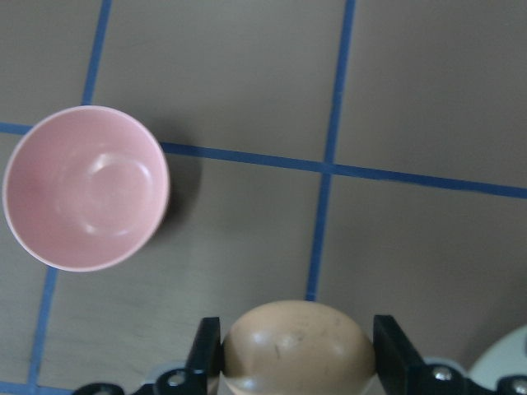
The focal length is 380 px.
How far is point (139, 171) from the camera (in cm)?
36.7
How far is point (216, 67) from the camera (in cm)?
38.6
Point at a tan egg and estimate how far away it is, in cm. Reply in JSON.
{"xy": [296, 345], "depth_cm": 13.9}
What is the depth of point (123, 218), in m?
0.364
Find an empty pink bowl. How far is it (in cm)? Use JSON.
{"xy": [86, 188], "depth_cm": 37.0}
